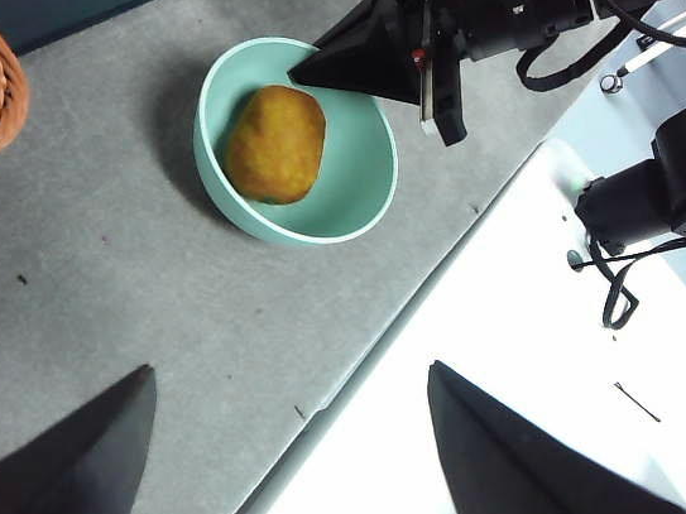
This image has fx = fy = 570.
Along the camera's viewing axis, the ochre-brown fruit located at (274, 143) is 313 millimeters out.
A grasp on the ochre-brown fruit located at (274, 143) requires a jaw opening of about 54 millimeters.
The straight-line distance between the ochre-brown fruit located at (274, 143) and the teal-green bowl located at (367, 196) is 63 millimeters.
